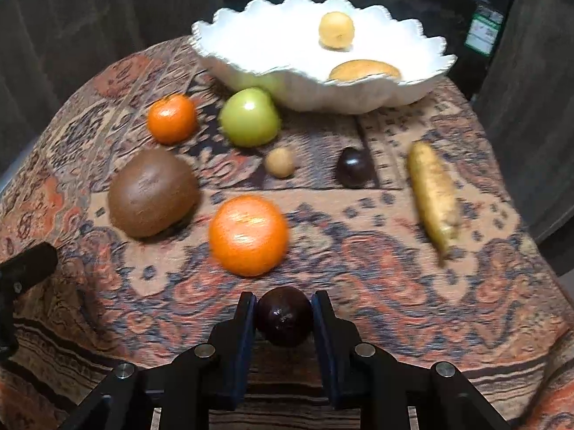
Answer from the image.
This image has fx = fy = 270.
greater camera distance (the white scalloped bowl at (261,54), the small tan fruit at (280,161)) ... white scalloped bowl
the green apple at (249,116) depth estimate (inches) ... 7.4
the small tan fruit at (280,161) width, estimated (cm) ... 2.2
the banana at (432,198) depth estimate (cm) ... 15.9
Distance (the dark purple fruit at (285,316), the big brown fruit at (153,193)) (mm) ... 104
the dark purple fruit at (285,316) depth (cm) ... 10.4
